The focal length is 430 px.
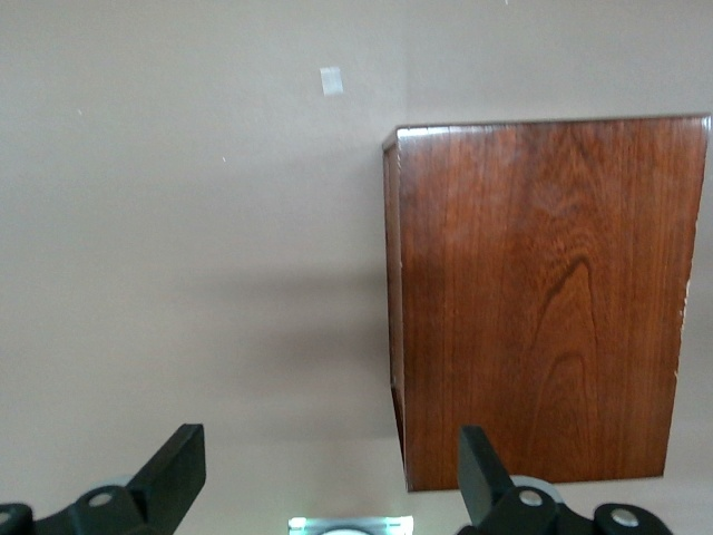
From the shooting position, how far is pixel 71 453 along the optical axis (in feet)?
2.074

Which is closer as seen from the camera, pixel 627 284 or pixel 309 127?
pixel 627 284

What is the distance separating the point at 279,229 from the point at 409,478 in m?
0.333

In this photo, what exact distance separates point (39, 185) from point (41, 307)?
0.537 ft

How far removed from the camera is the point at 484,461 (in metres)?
0.122

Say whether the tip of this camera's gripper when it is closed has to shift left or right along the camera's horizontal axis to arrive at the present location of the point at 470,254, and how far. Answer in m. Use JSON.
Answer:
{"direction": "right", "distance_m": 0.104}

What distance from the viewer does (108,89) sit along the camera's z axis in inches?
20.53

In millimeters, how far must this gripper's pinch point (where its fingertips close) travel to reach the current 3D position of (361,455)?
522

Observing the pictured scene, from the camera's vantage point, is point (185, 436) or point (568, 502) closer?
point (185, 436)

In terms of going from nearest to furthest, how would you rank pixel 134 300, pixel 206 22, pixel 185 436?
pixel 185 436 → pixel 206 22 → pixel 134 300

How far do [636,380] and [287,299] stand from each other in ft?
1.333

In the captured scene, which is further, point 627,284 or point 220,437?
point 220,437

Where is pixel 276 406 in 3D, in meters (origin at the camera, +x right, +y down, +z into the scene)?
(-0.120, 0.193, 0.621)

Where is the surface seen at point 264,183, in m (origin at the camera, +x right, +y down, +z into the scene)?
(-0.122, -0.113, 0.551)

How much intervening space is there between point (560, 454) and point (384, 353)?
25.7 centimetres

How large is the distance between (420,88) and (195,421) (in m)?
0.551

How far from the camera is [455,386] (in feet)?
1.291

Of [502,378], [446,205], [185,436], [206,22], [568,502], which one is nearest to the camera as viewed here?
[185,436]

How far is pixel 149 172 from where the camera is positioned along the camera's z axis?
545mm

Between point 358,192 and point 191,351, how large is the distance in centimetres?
31.9

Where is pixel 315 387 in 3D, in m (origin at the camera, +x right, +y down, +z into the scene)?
(-0.063, 0.164, 0.615)

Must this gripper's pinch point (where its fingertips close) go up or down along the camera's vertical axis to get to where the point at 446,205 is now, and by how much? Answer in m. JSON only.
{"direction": "up", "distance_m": 0.117}

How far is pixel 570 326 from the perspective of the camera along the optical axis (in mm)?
383

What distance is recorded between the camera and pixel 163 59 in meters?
0.515

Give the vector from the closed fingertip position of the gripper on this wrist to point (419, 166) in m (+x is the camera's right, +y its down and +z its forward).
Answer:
(0.058, -0.148, 0.184)

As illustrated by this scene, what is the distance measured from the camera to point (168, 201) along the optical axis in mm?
553

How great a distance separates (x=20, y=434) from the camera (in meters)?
0.624
